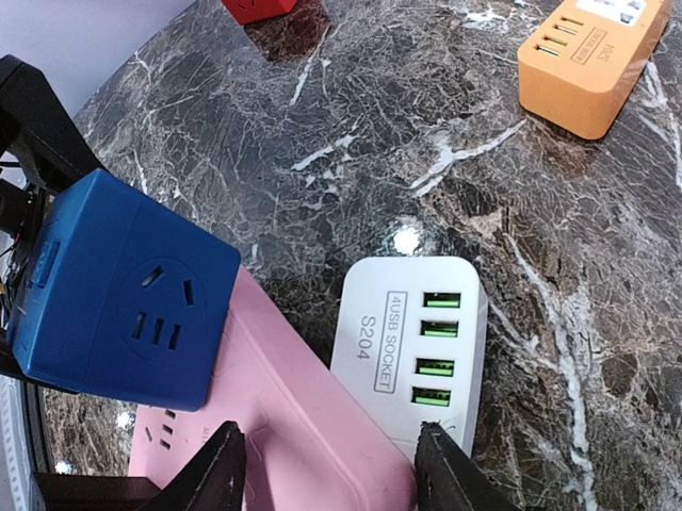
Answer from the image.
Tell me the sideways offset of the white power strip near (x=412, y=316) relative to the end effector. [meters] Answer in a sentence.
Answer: In the left-right direction, the white power strip near (x=412, y=316) is displaced from the claw by 0.026 m right.
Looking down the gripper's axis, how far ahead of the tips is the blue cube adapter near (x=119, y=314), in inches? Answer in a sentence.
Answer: Along the gripper's pointing direction, the blue cube adapter near (x=119, y=314) lies ahead of the fingertips by 0.4 in.
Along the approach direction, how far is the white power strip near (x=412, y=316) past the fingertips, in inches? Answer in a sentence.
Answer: To be level with the white power strip near (x=412, y=316), the gripper must still advance 1.4 in.
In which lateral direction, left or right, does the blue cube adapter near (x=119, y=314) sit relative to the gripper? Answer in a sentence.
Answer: To line up with the blue cube adapter near (x=119, y=314), the gripper must shift left.
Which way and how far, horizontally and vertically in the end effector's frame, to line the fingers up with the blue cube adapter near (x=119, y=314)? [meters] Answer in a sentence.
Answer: The in-plane displacement from the gripper axis to the blue cube adapter near (x=119, y=314) amounts to 0.057 m left and 0.036 m up.
